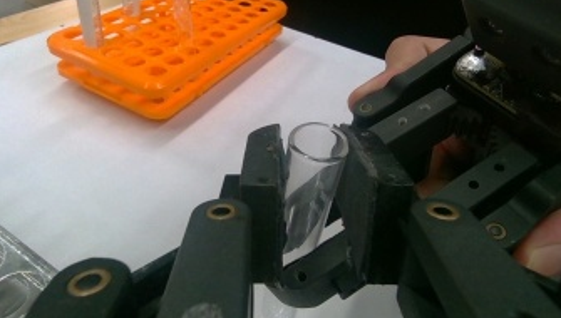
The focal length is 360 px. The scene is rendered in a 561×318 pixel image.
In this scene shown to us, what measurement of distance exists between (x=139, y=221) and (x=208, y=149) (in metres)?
0.085

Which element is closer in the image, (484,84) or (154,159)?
(484,84)

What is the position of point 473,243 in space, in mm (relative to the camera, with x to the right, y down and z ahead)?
(32, 14, 62)

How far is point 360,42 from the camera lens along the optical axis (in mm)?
1038

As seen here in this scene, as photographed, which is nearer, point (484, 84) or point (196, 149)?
point (484, 84)

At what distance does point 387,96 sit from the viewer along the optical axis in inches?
5.63

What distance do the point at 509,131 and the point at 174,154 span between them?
23.4 centimetres

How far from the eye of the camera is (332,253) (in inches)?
4.53

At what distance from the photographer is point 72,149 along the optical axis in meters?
0.278

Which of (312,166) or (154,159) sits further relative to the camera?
(154,159)

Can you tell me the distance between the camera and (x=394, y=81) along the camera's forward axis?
5.67 inches

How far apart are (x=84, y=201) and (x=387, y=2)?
919mm

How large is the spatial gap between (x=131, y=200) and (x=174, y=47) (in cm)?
14.6

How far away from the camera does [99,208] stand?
244 mm

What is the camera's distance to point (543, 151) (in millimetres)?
116

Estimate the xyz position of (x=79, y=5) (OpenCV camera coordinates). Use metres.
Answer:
(-0.160, -0.122, 0.280)

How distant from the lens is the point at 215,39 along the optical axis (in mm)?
343
